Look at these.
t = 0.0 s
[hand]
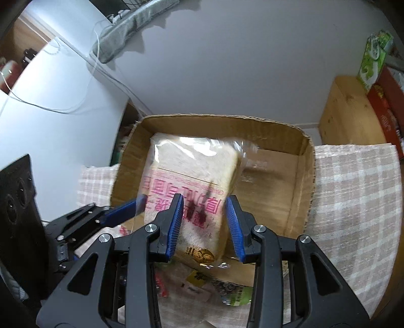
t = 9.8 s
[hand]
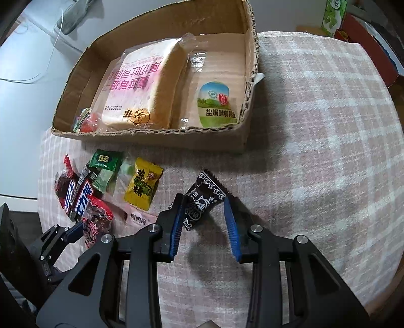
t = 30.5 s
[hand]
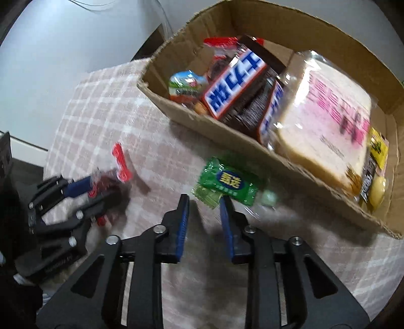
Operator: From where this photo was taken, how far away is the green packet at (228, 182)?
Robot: 118 mm
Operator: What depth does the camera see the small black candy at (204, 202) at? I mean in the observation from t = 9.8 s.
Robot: 124 mm
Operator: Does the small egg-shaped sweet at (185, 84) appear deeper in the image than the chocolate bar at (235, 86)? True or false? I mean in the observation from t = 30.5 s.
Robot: true
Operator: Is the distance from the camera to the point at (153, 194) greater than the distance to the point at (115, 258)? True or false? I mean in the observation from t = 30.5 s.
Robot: true
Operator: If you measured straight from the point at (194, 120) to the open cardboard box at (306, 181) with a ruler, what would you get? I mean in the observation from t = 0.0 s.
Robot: 157 mm
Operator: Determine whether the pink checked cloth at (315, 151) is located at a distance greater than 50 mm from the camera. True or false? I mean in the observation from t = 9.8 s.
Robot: true
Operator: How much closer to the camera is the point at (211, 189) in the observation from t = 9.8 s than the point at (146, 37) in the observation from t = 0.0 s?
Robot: 252 mm
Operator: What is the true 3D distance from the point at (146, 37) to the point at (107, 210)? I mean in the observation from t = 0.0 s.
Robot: 533 mm
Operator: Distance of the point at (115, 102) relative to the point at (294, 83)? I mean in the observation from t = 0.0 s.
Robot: 786 mm
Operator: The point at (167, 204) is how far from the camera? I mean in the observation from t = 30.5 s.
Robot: 132 mm
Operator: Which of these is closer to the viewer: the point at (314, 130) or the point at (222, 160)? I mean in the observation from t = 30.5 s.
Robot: the point at (314, 130)
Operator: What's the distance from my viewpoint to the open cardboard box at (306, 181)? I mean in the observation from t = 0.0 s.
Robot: 135 mm
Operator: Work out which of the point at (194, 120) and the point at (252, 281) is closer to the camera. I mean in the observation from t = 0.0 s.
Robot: the point at (252, 281)
